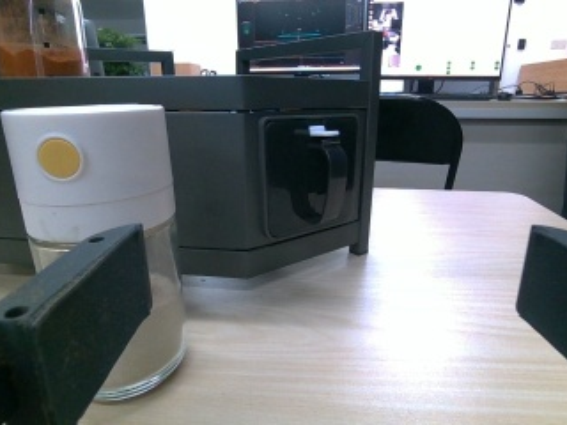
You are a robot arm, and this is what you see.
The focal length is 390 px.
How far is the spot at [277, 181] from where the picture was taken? About 24.8cm
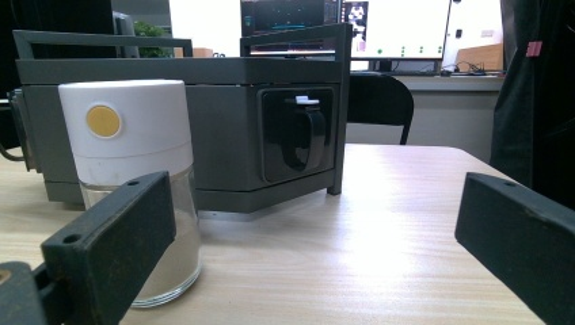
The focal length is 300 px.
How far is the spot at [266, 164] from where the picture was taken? About 25.0cm
